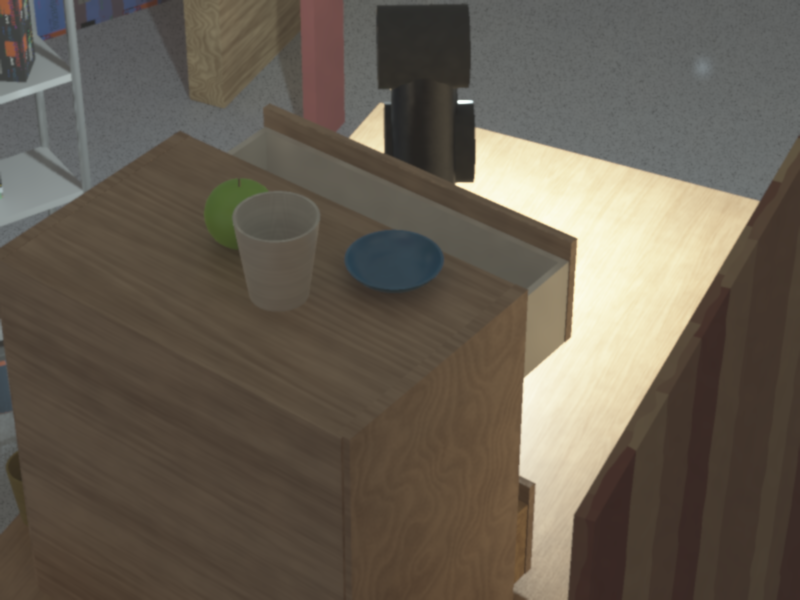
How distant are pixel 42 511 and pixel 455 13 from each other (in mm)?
780

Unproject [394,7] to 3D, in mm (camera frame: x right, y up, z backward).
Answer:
(-7, 358, -2738)

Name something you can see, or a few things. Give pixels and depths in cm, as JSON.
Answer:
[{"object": "bowl", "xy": [394, 260], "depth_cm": 232.6}]

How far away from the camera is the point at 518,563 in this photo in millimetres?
2608

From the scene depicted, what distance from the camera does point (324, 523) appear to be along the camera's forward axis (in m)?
2.198

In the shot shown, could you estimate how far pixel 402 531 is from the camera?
7.458ft

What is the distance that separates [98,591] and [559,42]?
112.06 inches

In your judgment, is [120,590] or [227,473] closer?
[227,473]

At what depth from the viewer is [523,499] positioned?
2564 millimetres

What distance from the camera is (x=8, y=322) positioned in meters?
2.380

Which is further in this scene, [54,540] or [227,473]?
[54,540]

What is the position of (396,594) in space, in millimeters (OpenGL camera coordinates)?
(-4, -305, -2318)

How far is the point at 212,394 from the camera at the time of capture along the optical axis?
7.244 feet

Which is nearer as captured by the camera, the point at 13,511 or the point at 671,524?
the point at 671,524

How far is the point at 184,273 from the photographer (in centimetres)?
231.4

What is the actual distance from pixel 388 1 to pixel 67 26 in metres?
1.757

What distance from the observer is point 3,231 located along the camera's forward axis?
455.5cm

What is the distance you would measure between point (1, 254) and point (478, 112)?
8.740ft
